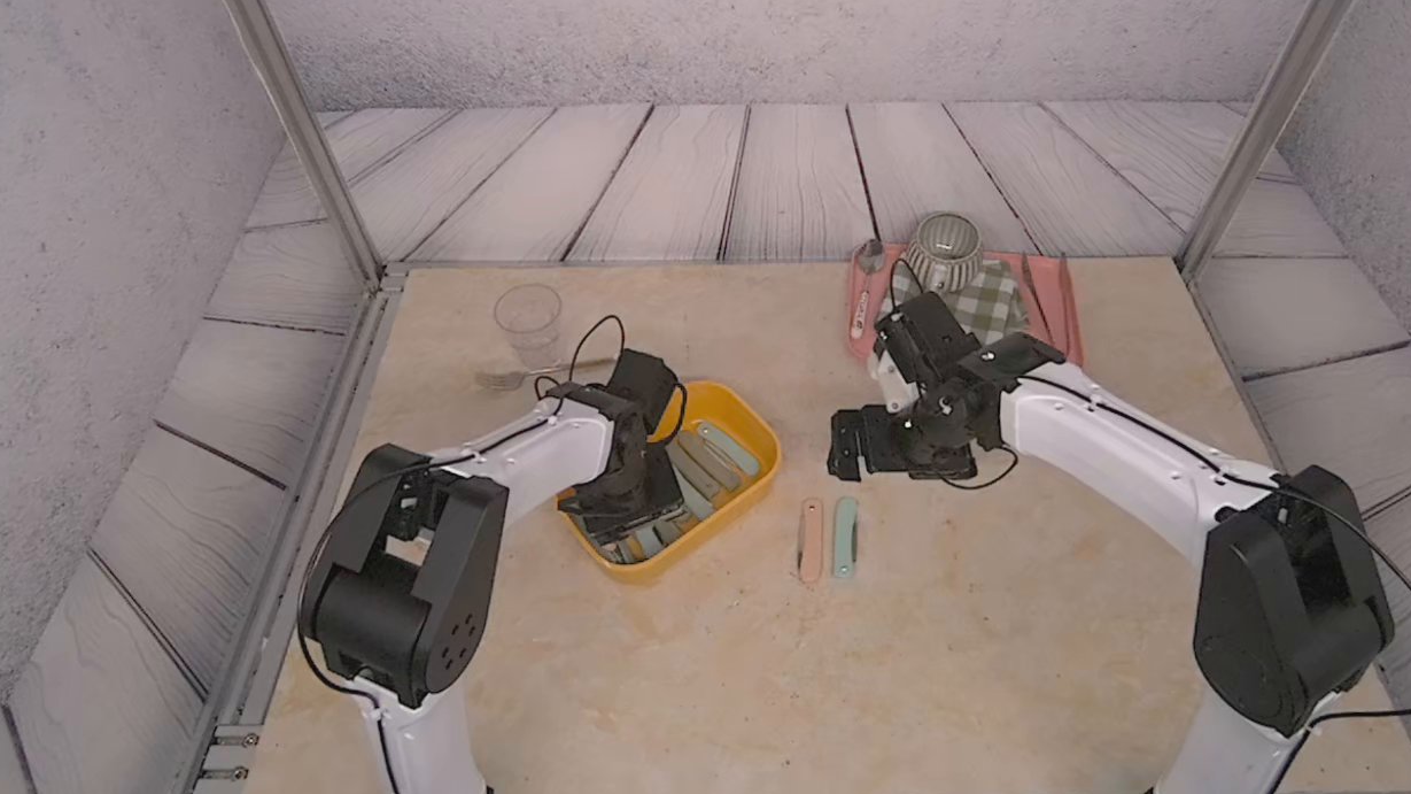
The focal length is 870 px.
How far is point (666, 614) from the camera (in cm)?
91.3
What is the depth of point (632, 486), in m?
0.816
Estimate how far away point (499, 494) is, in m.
0.522
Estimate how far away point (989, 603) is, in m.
0.912
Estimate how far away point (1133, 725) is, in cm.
83.7
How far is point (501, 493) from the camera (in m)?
0.522
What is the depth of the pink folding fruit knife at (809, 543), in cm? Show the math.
Physical size ≈ 9.7 cm
Opposite edges: (809, 499), (809, 587)
Size in pixels = 587 - 499 = 88 px
Distance = focal length * physical size / size in pixels = 870 * 9.7 / 88 = 95.9 cm
